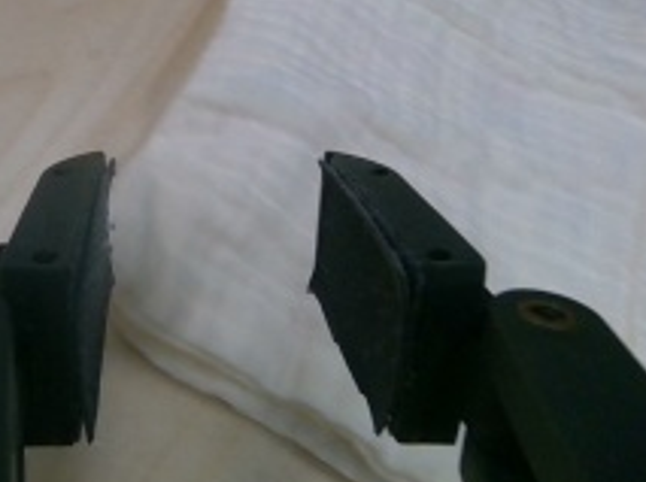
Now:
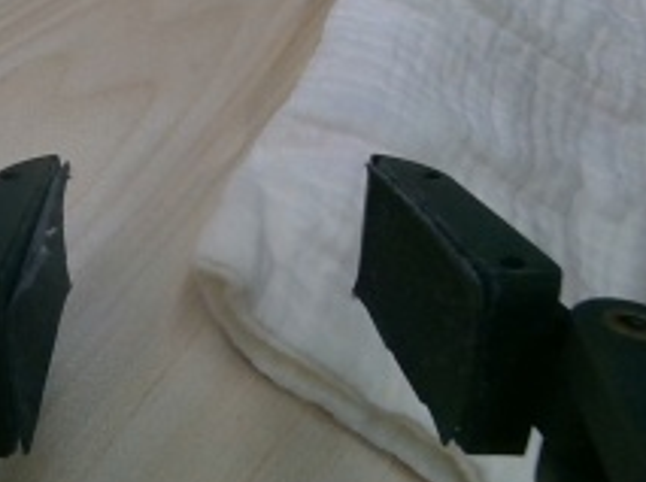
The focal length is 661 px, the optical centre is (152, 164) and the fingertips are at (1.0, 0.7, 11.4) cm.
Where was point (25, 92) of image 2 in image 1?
out of view
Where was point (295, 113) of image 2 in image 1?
[193, 98]
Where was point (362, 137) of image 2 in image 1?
[259, 120]
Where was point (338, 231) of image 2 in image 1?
[232, 218]
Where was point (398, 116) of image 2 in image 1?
[296, 96]
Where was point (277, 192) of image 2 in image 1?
[169, 181]
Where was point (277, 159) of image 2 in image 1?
[172, 146]
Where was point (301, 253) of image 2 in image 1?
[193, 242]
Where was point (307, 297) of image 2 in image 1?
[200, 288]
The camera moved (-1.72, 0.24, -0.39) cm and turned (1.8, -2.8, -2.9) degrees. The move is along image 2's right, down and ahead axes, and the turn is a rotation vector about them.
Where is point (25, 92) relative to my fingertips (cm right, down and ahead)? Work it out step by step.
In image 1: out of view, so can't triangulate
Depth ≈ 16.2 cm
Right of the camera = (x − centre x) × depth / focal length = (25 − 152) × 16.2 / 661 = -3.1 cm
Down from the camera = (y − centre y) × depth / focal length = (92 − 164) × 16.2 / 661 = -1.8 cm
From the fingertips = (right, down, depth) − fingertips = (-3.1, -1.8, 16.2) − (1.0, 0.7, 11.4) = (-4.1, -2.5, 4.8) cm
Between the fingers? no
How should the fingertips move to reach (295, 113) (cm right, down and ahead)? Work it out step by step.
In image 1: (193, 98)
Lens distortion: small
With the camera's turn undone = (193, 98) rotated by (-1.8, 2.8, 2.9) degrees = (228, 122)
Disparity in x = 228 − 295 = -67 px
Pixels from centre = 228 − 152 = 76 px
Depth = (focal length × move right − pixels from centre × move ahead) / disparity = (661 × (-1.72) − 76 × (-0.39)) / (-67) = (-1136.92 − (-29.64)) / (-67) = -1107.28 / (-67) = 16.5 cm
Right of the camera = (x − centre x) × depth / focal length = (295 − 152) × 16.5 / 661 = 3.6 cm
Down from the camera = (y − centre y) × depth / focal length = (113 − 164) × 16.5 / 661 = -1.3 cm
From the fingertips = (right, down, depth) − fingertips = (3.6, -1.3, 16.5) − (1.0, 0.7, 11.4) = (2.6, -2.0, 5.1) cm
Between the fingers? no
